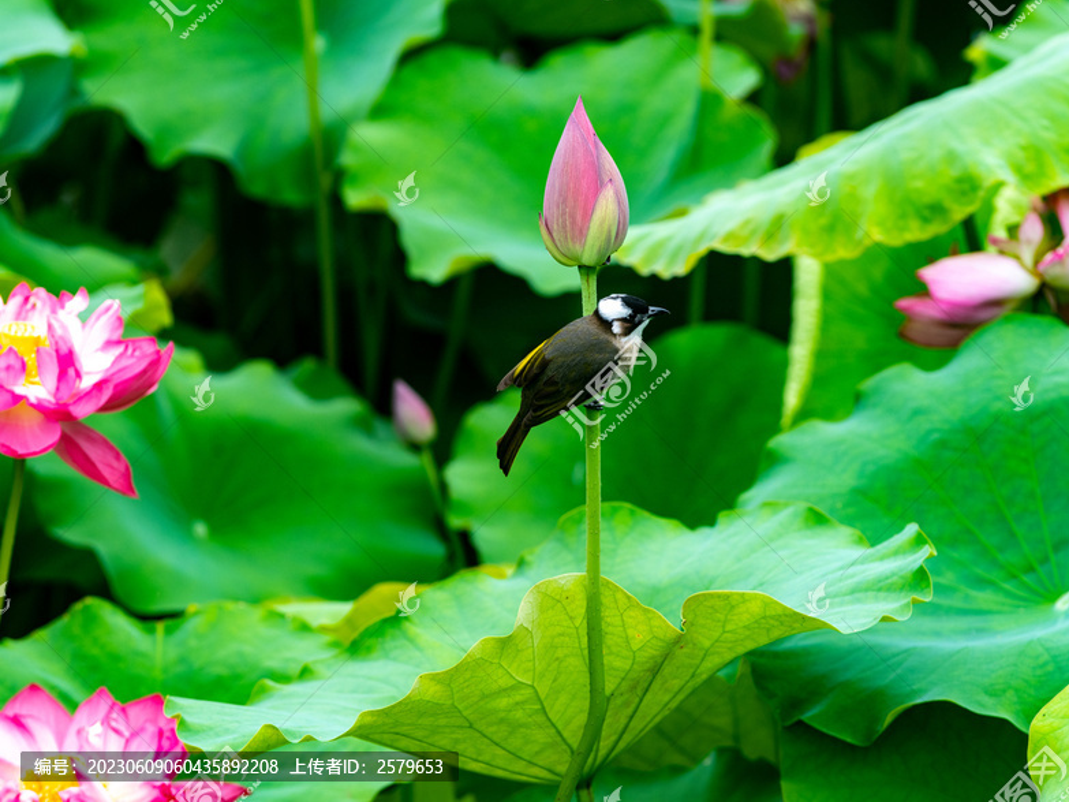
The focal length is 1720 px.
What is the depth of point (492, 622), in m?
1.30
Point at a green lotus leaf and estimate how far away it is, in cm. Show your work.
Location: (557, 641)
Endpoints: (191, 739), (929, 548)
Apparent size = sqrt((929 - 191)^2 + (739 - 548)^2) = 762 px
True size ≈ 53.1 cm
Depth = focal length * true size / apparent size = 1720 * 53.1 / 762 = 119.9 cm
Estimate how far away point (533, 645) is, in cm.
113.5
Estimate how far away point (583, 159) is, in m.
1.02
